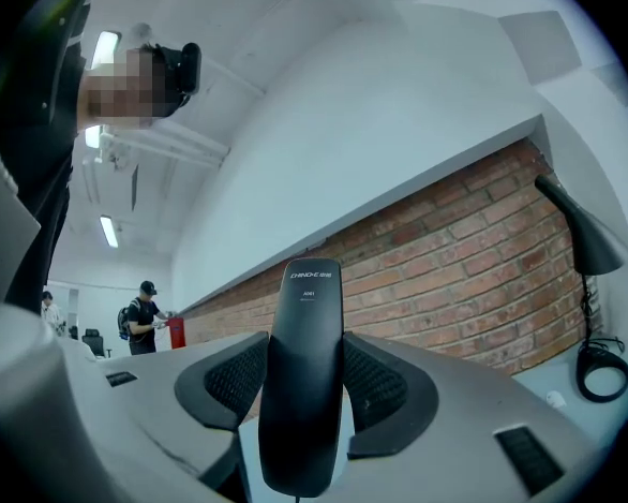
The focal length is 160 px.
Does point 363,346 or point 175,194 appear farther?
point 175,194

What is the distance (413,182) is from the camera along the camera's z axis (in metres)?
0.413

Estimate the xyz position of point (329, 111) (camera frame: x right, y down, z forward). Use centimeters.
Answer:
(7.8, -64.3, 60.9)

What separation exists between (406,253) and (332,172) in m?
0.388

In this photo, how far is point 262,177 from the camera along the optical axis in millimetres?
884

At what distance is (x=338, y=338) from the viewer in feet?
0.325

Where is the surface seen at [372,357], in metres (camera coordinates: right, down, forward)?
(0.029, 0.052, 0.070)

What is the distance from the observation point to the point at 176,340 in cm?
148.9

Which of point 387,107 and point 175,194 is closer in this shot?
point 387,107

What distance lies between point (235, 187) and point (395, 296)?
49.56 inches

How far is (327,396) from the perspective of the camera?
8.1 cm

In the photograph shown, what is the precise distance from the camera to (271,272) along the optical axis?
36.63 inches

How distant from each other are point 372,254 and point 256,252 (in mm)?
564

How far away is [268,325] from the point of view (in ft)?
2.976

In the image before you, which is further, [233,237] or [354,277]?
[233,237]

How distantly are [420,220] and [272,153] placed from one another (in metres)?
0.838

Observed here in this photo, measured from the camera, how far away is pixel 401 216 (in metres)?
0.527

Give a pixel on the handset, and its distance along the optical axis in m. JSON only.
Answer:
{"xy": [301, 374], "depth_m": 0.088}
